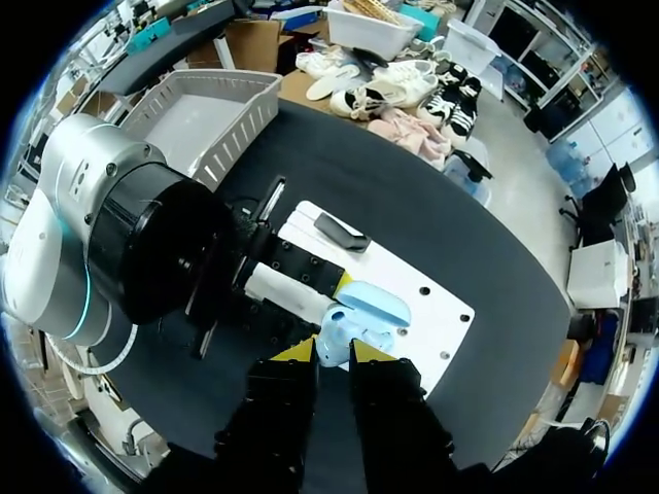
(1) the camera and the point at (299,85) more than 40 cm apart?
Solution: yes
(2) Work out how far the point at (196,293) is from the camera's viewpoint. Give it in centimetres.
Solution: 11.1 cm
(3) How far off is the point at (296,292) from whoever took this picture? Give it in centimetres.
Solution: 26.2 cm
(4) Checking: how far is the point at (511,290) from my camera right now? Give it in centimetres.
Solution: 28.5 cm
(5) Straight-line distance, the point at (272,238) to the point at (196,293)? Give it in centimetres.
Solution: 5.9 cm
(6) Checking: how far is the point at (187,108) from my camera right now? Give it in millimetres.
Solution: 315 mm
